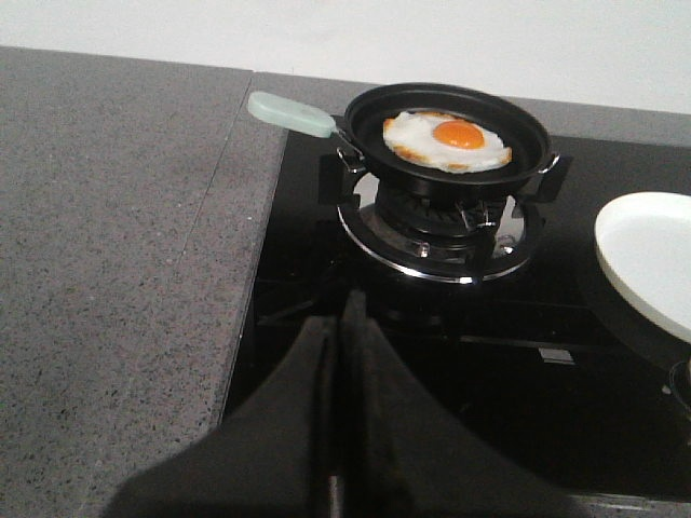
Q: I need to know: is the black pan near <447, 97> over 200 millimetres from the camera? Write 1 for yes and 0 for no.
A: 1
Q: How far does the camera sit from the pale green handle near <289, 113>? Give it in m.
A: 0.37 metres
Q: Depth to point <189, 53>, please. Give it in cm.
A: 67 centimetres
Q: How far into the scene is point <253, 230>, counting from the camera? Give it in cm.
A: 44 centimetres
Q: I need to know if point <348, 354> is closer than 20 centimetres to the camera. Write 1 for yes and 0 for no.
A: 1
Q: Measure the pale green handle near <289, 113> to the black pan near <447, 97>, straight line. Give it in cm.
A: 18 centimetres
